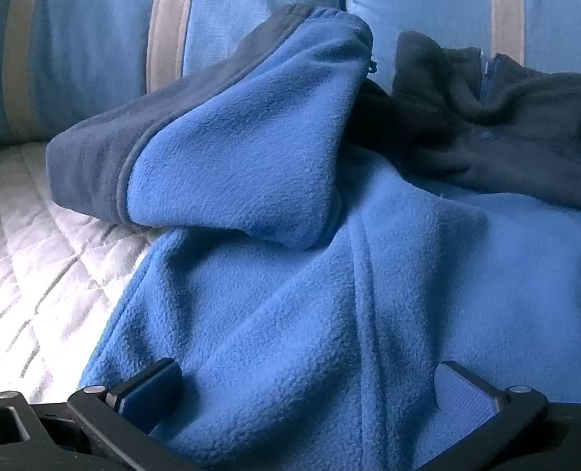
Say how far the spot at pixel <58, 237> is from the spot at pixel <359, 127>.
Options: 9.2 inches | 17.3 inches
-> 9.2 inches
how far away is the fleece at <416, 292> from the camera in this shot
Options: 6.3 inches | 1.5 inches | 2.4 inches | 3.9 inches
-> 6.3 inches
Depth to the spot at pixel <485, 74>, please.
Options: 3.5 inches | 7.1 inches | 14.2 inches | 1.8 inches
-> 14.2 inches
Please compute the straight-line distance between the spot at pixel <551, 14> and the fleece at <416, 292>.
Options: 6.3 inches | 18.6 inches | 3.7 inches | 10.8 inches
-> 18.6 inches
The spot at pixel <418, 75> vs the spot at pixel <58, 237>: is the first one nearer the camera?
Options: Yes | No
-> No
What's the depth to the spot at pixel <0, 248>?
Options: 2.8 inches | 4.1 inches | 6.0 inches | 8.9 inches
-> 8.9 inches
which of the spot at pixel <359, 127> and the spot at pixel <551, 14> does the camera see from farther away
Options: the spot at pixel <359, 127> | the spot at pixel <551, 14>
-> the spot at pixel <551, 14>
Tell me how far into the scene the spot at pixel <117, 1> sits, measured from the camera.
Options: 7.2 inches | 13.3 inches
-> 13.3 inches
